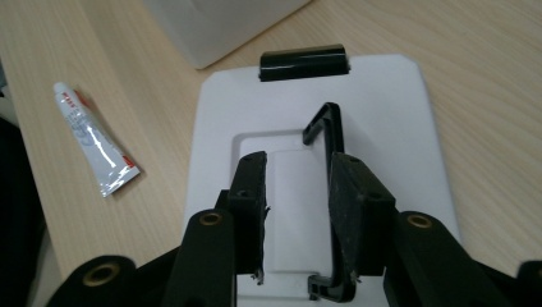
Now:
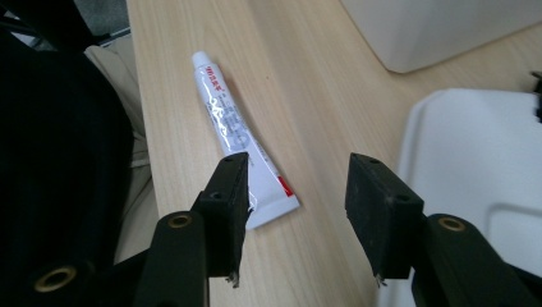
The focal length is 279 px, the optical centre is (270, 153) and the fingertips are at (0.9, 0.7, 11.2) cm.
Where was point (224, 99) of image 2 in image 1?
[78, 112]
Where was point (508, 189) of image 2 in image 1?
[248, 125]
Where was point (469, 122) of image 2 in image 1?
[225, 90]
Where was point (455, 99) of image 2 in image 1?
[217, 78]
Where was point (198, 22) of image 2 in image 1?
[61, 61]
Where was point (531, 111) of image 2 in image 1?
[256, 76]
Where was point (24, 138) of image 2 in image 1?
out of view
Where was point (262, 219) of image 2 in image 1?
[114, 187]
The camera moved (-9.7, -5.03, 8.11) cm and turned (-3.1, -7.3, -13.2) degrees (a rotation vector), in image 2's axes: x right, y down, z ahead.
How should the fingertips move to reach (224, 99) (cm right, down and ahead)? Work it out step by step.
Match in image 1: (78, 112)
Lens distortion: small
Without the rotation = (78, 112) rotated by (3.1, 7.3, 13.2) degrees = (139, 64)
Shift in x = 139 - 224 = -85 px
Pixels from centre = 139 - 270 = -131 px
Depth = (focal length · move right - pixels from centre · move ahead) / shift = (279 · (-9.7) - (-131) · 8.11) / (-85) = (-2706.3 - (-1062.41)) / (-85) = -1643.89 / (-85) = 19.3 cm
Right of the camera = (x - centre x) · depth / focal length = (224 - 270) · 19.3 / 279 = -3.2 cm
Down from the camera = (y - centre y) · depth / focal length = (99 - 153) · 19.3 / 279 = -3.7 cm
From the fingertips = (right, down, depth) - fingertips = (-3.2, -3.7, 19.3) - (0.9, 0.7, 11.2) = (-4.1, -4.4, 8.1) cm
Would the fingertips close on that exact spot? no
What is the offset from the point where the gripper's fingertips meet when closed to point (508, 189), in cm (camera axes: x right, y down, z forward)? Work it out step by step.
Match in image 1: (248, 125)
Lens distortion: small
Without the rotation = (248, 125) rotated by (3.1, 7.3, 13.2) degrees = (292, 110)
Shift in x = 292 - 508 = -216 px
Pixels from centre = 292 - 270 = 22 px
Depth = (focal length · move right - pixels from centre · move ahead) / shift = (279 · (-9.7) - 22 · 8.11) / (-216) = (-2706.3 - 178.42) / (-216) = -2884.72 / (-216) = 13.4 cm
Right of the camera = (x - centre x) · depth / focal length = (508 - 270) · 13.4 / 279 = 11.4 cm
Down from the camera = (y - centre y) · depth / focal length = (189 - 153) · 13.4 / 279 = 1.7 cm
From the fingertips = (right, down, depth) - fingertips = (11.4, 1.7, 13.4) - (0.9, 0.7, 11.2) = (10.5, 1.0, 2.2) cm
Would the fingertips close on that exact spot? no
